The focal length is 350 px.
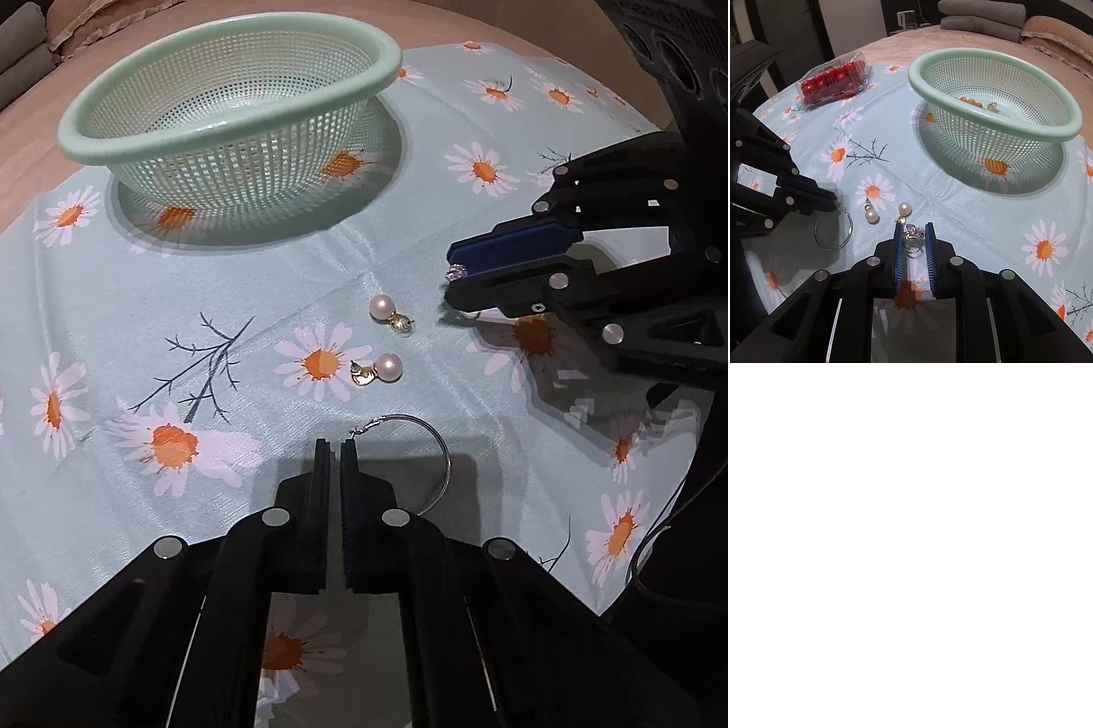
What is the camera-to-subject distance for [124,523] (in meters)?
0.111

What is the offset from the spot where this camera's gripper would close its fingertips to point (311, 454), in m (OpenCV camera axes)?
(-0.008, 0.001, 0.002)

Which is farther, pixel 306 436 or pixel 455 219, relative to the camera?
pixel 455 219

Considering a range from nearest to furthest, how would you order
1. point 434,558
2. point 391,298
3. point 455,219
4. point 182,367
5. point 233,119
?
point 434,558 → point 233,119 → point 182,367 → point 391,298 → point 455,219

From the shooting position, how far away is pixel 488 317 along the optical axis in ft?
0.518

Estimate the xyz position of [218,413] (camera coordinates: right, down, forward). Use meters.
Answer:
(-0.061, 0.021, 0.134)

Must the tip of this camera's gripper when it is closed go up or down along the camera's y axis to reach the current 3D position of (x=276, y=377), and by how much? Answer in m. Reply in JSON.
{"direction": "up", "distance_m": 0.029}

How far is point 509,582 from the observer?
57 mm

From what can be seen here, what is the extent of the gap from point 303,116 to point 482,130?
0.596 ft

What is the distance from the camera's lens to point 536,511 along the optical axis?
0.130 metres

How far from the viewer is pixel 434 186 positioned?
189mm

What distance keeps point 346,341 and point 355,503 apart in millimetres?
80

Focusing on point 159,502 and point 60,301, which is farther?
point 60,301

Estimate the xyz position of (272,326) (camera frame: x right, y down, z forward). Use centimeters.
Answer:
(-4.1, -1.7, 15.0)

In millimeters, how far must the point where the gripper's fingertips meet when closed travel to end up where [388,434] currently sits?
25

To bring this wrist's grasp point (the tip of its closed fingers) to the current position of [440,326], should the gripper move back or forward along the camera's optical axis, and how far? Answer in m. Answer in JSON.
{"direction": "forward", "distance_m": 0.026}

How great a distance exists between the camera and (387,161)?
7.59 inches

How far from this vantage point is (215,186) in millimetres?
141

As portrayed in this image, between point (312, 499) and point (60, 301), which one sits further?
point (60, 301)

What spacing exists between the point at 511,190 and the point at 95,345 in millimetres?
267

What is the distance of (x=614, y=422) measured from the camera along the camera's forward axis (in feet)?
0.483

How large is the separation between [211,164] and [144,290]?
7.4cm

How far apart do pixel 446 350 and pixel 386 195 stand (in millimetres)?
98

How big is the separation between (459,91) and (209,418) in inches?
12.78

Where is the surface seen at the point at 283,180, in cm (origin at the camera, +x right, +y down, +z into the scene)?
(-4.1, -9.7, 16.1)

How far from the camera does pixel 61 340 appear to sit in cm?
13.3

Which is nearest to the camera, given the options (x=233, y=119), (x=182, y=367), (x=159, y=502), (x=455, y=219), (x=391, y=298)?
(x=233, y=119)
